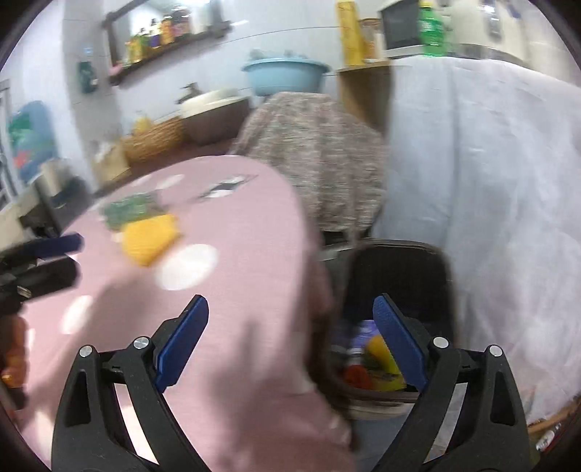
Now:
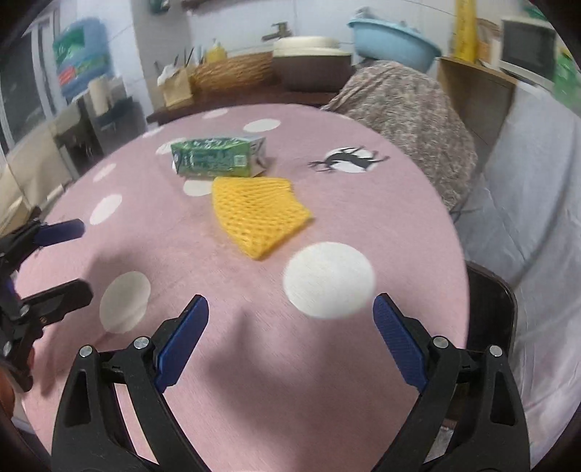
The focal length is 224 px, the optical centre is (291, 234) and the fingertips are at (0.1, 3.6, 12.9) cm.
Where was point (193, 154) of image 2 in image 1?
[113, 211]
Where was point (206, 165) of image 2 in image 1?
[122, 218]
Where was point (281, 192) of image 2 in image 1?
[165, 222]
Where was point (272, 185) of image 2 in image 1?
[161, 220]
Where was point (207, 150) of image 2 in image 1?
[121, 207]
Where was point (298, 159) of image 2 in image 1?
[189, 199]
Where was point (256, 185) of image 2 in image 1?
[150, 222]
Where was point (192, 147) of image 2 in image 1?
[112, 207]
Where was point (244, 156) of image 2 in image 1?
[143, 205]
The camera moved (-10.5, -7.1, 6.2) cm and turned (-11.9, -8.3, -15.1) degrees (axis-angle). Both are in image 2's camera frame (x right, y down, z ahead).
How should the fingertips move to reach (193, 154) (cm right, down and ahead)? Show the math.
Same point in image 1: (113, 211)
Lens distortion: too large to triangulate
Estimated depth ~ 23.9 cm
Right of the camera ~ -11.7 cm
Down from the camera ~ -9.7 cm
Offset = (right, down, depth) - fingertips = (-11.7, -9.7, 23.9) - (0.1, 3.6, 12.9) = (-11.8, -13.3, 11.0) cm
Is that point where the fingertips would close? no
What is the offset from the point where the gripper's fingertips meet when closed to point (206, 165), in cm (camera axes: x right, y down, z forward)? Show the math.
Same point in image 1: (122, 218)
Lens distortion: too large to triangulate
Estimated depth ~ 24.1 cm
Right of the camera ~ -9.9 cm
Down from the camera ~ -8.1 cm
Offset = (right, down, depth) - fingertips = (-9.9, -8.1, 24.1) - (0.1, 3.6, 12.9) = (-10.0, -11.7, 11.2) cm
Is that point where the fingertips would close? no
